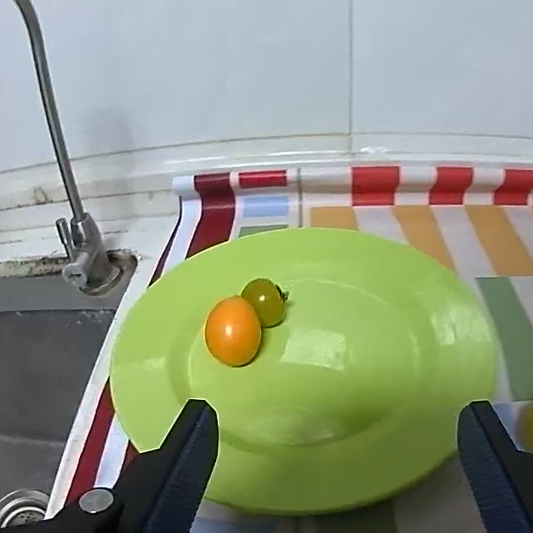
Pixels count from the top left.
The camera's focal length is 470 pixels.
Not the pixel distance, the real one: how far is the orange fruit located at (234,329) from the lime-green plate located at (349,398)?
[1] 11.4 cm
[2] 7.4 cm
[3] 17.7 cm
[2]
How far does the camera sit from the orange fruit located at (234,329)?
[1] 15.4 cm
[2] 25.9 cm
[2]
Width across the orange fruit located at (234,329), please.
[1] 6.7 cm
[2] 1.7 cm
[3] 3.4 cm
[4] 0.8 cm
[3]
